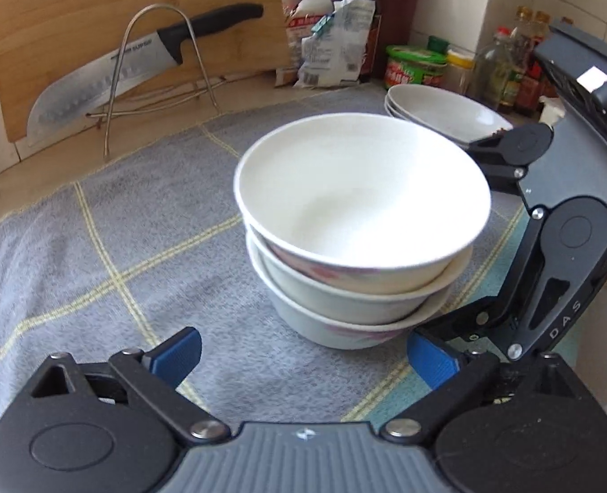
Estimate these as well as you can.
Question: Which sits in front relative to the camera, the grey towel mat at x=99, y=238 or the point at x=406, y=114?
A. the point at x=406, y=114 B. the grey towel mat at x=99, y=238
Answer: B.

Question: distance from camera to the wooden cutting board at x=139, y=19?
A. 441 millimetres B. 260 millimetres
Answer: B.

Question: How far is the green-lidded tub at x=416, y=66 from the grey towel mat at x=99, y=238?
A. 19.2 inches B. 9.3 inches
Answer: A.

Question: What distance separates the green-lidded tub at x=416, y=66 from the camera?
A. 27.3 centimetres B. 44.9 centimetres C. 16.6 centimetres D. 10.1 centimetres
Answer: B.

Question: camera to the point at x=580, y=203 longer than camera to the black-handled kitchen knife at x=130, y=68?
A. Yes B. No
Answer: B.

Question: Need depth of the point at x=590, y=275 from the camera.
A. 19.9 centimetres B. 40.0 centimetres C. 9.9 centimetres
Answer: C.

